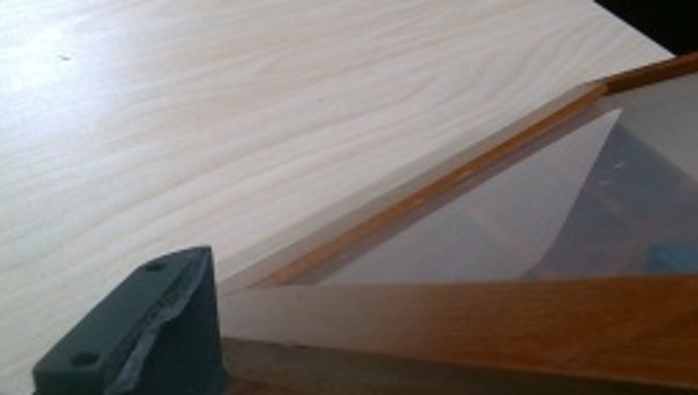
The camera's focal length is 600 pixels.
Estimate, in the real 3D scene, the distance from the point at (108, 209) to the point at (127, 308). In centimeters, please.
approx 18.3cm
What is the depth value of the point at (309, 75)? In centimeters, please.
I'd say 35.6cm.
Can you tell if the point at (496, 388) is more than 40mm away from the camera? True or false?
true
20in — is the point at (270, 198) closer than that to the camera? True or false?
true
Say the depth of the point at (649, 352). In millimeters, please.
It's 62mm away.
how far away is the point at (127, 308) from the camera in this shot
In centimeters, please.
That's 7.8cm.
